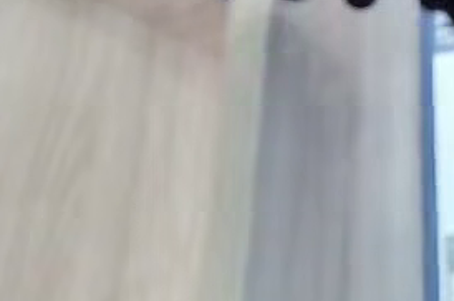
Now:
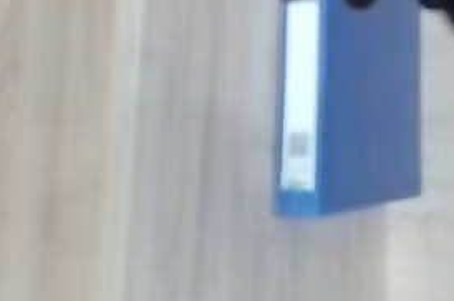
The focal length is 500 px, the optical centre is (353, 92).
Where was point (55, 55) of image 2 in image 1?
[130, 144]
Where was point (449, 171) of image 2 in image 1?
out of view
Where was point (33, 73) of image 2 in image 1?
[106, 165]
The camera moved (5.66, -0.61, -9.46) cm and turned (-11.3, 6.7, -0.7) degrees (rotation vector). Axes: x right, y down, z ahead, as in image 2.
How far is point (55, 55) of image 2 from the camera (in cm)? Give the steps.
In image 1: (130, 144)
Lens distortion: small
Without the rotation = (130, 144) rotated by (11.3, -6.7, 0.7) degrees = (56, 42)
Disparity in y = 42 − 55 = -13 px
Pixels from centre = 42 − 92 = -50 px
Depth = (focal length × move down − pixels from centre × move ahead) / disparity = (500 × (-0.61) − (-50) × (-9.46)) / (-13) = (-305 − 473) / (-13) = -778 / (-13) = 59.8 cm
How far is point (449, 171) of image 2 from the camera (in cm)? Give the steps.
In image 1: out of view, so can't triangulate
Depth by eye ≈ 50.6 cm
